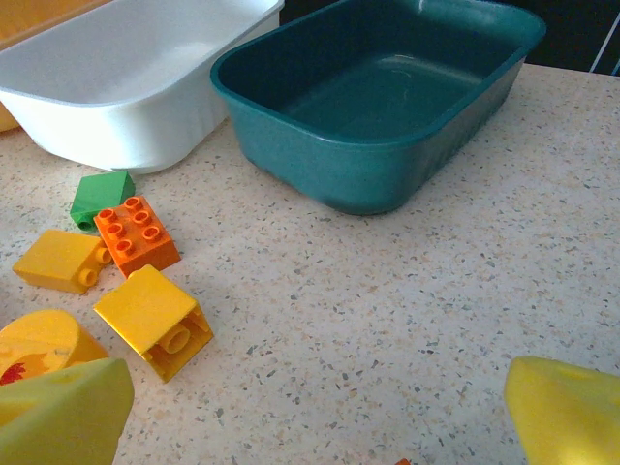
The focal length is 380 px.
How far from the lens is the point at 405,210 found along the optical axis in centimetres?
24.8

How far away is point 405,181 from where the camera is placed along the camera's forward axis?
0.218 m

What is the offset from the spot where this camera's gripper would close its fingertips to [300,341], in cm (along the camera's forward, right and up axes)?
(9.7, -0.7, -1.8)

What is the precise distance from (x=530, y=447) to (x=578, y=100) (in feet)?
1.153

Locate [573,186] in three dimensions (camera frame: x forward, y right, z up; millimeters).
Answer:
(258, 180, 34)

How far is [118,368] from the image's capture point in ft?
0.290

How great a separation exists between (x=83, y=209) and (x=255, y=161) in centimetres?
11.4

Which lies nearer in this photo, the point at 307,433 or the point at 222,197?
the point at 307,433

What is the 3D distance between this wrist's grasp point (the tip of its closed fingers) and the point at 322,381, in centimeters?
9.0

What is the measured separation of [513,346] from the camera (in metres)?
0.184

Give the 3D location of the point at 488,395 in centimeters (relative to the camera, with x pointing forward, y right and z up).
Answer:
(16.9, 8.0, -7.2)

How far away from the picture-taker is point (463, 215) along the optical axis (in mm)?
244

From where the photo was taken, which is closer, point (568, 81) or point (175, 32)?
point (568, 81)

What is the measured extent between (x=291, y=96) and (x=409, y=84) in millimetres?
115

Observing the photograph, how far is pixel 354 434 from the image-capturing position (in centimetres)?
16.1

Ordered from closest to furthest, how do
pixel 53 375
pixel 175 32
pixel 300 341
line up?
pixel 53 375 < pixel 300 341 < pixel 175 32

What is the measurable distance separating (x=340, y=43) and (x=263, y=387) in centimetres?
30.3

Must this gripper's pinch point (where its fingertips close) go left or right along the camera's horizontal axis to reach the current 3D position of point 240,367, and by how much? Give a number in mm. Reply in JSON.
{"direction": "left", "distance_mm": 35}

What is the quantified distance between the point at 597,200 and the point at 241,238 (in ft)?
0.769

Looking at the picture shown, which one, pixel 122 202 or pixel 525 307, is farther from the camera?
pixel 122 202

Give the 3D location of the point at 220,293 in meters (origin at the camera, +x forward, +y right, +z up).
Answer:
(0.211, -0.051, -0.032)

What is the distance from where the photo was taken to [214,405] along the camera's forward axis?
0.560ft

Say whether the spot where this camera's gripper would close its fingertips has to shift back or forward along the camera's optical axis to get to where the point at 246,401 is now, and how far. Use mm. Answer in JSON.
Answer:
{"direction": "forward", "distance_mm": 79}

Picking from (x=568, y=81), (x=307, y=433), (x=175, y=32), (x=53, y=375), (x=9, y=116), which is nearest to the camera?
(x=53, y=375)

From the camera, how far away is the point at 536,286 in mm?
206

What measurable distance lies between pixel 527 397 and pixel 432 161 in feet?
0.561

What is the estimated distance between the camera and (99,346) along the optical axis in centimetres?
18.0
